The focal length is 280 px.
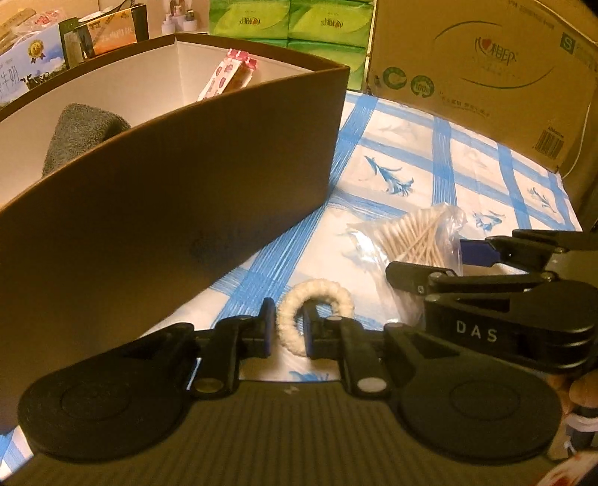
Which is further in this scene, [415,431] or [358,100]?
[358,100]

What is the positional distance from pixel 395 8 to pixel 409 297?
0.41 meters

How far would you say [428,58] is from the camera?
1.073 feet

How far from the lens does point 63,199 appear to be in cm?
7.1

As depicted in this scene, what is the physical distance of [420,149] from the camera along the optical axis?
30.2 centimetres

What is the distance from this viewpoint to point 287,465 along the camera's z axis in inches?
1.46

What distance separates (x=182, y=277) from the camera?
14.7cm

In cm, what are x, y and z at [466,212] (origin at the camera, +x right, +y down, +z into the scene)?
(17.5, -2.5, 23.7)

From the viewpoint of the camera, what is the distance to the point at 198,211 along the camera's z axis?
0.420 ft

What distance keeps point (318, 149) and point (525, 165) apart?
0.40 metres

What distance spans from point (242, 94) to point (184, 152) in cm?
3.4

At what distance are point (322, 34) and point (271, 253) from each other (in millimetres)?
373

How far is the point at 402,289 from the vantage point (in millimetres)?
170

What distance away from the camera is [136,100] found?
26.4 cm

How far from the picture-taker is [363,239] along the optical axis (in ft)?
0.68

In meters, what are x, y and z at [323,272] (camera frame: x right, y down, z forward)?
(0.022, 0.024, 0.187)

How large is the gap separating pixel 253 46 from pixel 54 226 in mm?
196

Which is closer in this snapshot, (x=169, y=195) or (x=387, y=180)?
(x=169, y=195)

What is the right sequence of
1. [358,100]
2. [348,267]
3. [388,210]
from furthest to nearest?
[358,100]
[388,210]
[348,267]

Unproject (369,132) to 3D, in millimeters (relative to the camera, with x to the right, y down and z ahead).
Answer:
(96, -129, 316)

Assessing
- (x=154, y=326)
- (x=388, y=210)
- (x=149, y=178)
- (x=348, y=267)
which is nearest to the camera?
(x=149, y=178)

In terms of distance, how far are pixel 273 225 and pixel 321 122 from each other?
7.5cm

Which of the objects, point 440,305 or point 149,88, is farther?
point 149,88
